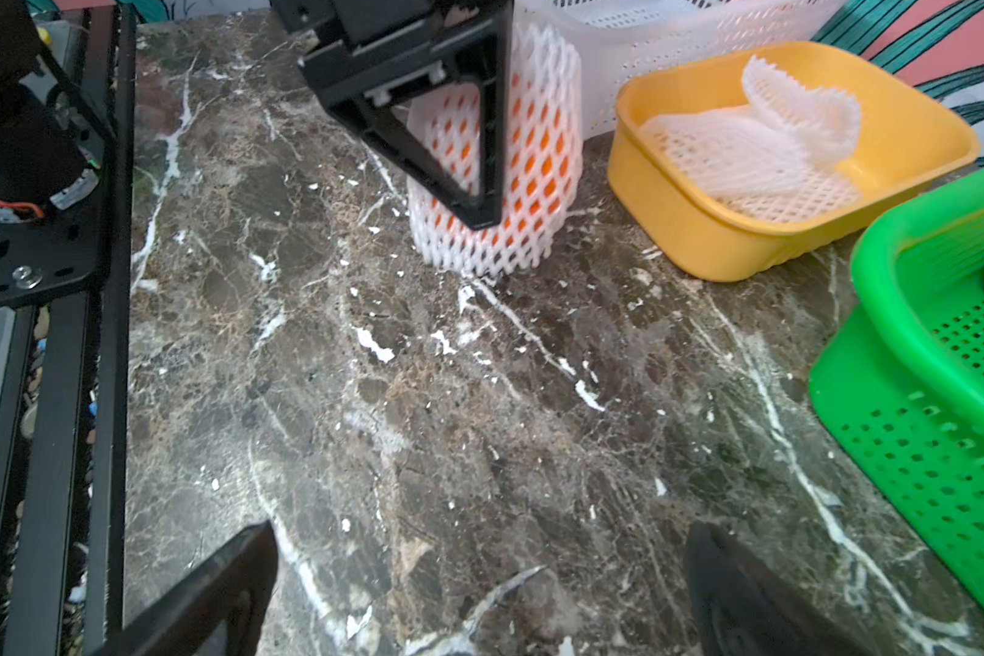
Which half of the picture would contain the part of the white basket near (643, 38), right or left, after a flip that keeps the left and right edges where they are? right
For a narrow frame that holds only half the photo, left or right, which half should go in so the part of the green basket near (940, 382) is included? right
